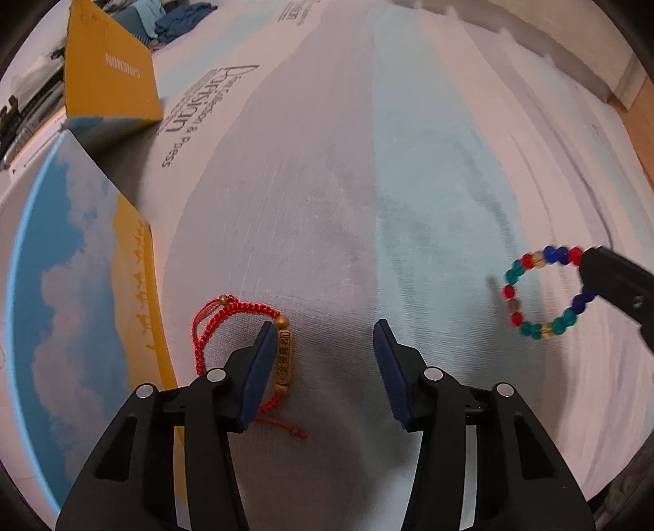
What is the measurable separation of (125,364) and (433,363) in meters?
0.17

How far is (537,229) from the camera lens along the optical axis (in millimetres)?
170

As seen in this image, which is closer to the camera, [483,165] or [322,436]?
[322,436]

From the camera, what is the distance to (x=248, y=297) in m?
0.15

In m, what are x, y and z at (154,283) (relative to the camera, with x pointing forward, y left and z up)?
(0.152, 0.125, -0.011)

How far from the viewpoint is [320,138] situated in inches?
8.13

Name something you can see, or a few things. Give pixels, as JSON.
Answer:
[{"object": "gold tube charm", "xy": [282, 359]}, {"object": "yellow lid marked CANEMON", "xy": [110, 77]}]

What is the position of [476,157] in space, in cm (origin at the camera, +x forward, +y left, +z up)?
(20.7, -15.6, 11.5)

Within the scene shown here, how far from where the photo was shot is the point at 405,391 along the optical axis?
73 mm

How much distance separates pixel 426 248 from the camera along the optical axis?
160 millimetres

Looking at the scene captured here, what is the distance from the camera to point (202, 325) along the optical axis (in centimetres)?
14.3

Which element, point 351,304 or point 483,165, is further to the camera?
point 483,165

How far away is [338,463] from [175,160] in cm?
28.3

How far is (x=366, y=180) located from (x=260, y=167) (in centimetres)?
8.6

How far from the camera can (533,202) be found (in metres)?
0.18

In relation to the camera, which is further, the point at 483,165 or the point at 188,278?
the point at 483,165

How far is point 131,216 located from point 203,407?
0.15 m

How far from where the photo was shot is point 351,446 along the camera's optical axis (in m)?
0.12
